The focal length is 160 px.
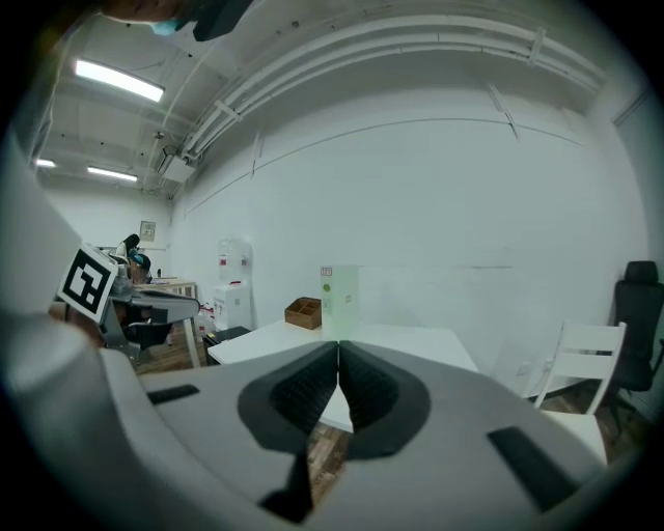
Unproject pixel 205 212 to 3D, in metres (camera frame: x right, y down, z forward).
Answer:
(-2.064, -0.832, 2.027)

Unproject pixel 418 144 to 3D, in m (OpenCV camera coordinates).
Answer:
(0.570, -0.814, 0.840)

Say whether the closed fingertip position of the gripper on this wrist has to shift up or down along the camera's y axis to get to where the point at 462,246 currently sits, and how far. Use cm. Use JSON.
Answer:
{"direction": "up", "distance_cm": 15.6}

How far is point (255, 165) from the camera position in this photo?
1.504 metres

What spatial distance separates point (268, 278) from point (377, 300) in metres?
0.987

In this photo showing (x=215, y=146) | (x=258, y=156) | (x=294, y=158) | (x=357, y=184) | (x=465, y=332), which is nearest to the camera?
(x=465, y=332)

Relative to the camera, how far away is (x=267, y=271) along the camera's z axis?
139.1 centimetres

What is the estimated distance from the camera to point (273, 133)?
1.424 metres

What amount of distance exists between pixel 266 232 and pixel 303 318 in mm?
999

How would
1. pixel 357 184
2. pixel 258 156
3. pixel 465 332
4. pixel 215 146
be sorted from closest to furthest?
pixel 465 332
pixel 357 184
pixel 258 156
pixel 215 146

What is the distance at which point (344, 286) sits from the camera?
25.11 inches

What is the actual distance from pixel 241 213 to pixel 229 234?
0.322m

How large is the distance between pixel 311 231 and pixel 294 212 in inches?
10.30

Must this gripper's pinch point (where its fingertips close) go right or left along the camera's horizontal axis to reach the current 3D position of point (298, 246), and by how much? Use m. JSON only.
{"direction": "left", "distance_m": 0.289}

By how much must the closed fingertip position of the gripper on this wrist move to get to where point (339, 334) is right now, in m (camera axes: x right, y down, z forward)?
(0.027, 0.238, 0.506)

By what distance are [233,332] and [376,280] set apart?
47.98 inches

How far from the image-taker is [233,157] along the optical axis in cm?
175.4

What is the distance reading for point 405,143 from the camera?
0.878m

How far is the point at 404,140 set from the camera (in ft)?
2.885

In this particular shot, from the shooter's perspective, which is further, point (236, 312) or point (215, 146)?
point (215, 146)

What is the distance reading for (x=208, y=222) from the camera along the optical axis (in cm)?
197.5

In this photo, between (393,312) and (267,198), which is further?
(267,198)

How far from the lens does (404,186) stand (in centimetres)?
90.0

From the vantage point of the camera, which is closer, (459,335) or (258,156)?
(459,335)

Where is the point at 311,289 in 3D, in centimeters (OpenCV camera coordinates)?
(-17.8, 20.0, 118.8)

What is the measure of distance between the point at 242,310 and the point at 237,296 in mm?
163

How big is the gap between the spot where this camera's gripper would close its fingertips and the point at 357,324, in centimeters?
73.9
